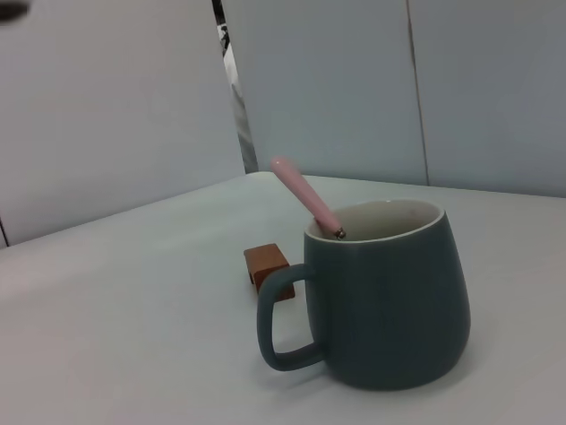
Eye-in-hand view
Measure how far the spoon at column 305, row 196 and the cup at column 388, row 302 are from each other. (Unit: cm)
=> 8.1 cm
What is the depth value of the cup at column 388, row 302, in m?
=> 0.275 m
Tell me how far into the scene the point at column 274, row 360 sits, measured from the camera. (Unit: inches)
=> 11.6 in
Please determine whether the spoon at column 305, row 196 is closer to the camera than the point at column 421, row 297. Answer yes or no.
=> no
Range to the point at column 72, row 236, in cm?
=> 78.1 cm
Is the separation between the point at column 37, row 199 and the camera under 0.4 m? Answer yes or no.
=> no
